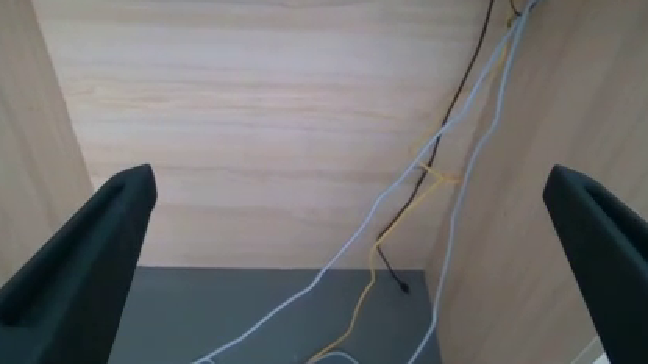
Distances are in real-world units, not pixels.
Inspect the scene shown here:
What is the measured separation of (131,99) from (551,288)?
0.71m

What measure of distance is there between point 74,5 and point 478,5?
595 millimetres

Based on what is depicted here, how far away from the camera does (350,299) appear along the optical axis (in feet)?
3.87

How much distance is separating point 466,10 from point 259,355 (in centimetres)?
75.3

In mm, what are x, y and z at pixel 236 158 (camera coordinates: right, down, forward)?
(-162, -40, 994)

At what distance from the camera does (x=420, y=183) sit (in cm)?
105.7

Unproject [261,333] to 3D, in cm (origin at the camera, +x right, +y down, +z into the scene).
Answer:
(-13.1, 32.4, 111.2)

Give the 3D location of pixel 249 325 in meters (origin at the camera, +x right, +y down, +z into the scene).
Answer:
(-0.158, 0.310, 1.122)

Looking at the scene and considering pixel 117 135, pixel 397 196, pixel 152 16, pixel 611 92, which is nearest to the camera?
pixel 611 92

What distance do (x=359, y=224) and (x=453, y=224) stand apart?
19.4 cm

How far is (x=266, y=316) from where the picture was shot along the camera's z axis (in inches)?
44.83

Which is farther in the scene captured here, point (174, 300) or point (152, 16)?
point (174, 300)

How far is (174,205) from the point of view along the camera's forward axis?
3.512 feet

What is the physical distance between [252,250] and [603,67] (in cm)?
78.3

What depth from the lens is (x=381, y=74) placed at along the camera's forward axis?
0.89 m

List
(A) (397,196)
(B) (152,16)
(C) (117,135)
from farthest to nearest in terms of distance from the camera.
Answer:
(A) (397,196) > (C) (117,135) > (B) (152,16)

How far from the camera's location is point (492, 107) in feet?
2.98

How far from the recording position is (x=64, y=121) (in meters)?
0.89

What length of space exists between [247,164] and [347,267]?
0.38 metres

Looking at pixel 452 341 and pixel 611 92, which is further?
pixel 452 341

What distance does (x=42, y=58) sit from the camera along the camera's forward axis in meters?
0.82

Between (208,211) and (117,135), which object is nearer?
(117,135)

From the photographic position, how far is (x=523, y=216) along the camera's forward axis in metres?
0.80
